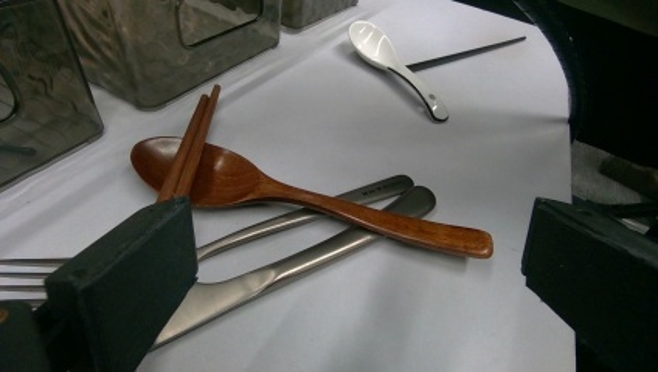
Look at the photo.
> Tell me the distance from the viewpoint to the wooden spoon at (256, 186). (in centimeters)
approx. 17.0 cm
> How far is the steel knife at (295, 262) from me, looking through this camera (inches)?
approx. 6.0 in
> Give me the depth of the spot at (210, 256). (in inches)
approx. 6.0 in
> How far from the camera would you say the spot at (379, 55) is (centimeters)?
approx. 30.4 cm
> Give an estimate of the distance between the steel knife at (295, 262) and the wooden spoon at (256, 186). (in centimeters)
approx. 4.4 cm
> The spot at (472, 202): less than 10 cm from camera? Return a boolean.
false
